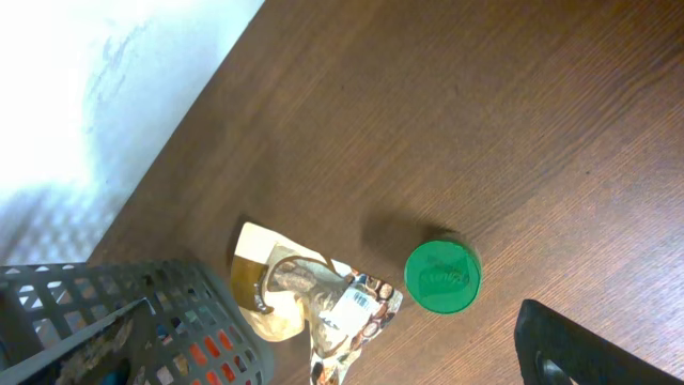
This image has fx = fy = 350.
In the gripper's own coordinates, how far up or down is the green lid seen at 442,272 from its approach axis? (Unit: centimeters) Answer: 12.0 cm down
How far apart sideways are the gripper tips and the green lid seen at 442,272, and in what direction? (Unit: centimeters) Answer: 9.1 cm to the right
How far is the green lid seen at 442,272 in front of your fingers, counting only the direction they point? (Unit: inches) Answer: 7.0 in
